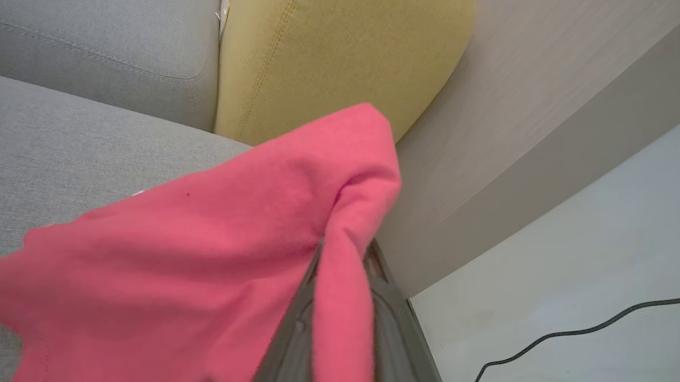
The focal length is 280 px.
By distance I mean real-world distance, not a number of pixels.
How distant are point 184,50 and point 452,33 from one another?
0.446m

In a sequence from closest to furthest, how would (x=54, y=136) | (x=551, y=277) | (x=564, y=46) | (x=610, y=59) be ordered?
(x=54, y=136)
(x=610, y=59)
(x=564, y=46)
(x=551, y=277)

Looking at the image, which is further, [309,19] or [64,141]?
[309,19]

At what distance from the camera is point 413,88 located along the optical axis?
0.469m

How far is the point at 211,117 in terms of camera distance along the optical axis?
523mm

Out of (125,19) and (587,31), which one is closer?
(587,31)

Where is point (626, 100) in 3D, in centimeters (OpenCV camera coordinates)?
(35.9, -11.5, 34.3)

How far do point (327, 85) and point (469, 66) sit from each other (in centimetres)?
25.3

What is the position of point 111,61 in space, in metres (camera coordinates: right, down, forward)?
(-0.323, -0.183, 0.406)

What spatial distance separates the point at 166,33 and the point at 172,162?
348mm

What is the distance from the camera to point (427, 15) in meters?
0.400

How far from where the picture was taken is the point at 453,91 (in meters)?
0.501

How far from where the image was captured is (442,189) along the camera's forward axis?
0.481m

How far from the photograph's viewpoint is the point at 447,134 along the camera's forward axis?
0.493 meters

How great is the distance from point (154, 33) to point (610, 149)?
73.2 centimetres

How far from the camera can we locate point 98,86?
0.400m

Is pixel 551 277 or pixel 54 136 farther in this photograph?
pixel 551 277

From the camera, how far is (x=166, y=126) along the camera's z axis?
1.119 ft

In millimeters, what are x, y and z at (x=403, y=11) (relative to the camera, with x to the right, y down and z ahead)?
(84, -235, 386)

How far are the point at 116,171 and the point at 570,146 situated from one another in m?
0.541

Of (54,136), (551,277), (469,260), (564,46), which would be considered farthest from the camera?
(469,260)

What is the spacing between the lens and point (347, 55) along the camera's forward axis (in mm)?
403

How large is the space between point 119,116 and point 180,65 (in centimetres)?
21.9
